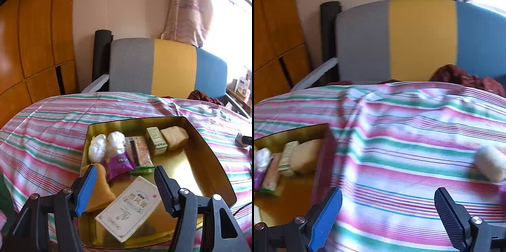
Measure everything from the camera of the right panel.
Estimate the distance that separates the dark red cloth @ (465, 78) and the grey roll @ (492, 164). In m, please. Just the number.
0.433
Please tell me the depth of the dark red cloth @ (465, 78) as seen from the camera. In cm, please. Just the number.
51.0
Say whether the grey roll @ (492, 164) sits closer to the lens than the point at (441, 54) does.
yes
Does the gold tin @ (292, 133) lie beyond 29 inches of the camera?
no
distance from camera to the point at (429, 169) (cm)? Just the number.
24.0
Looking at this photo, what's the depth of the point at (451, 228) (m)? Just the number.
0.067
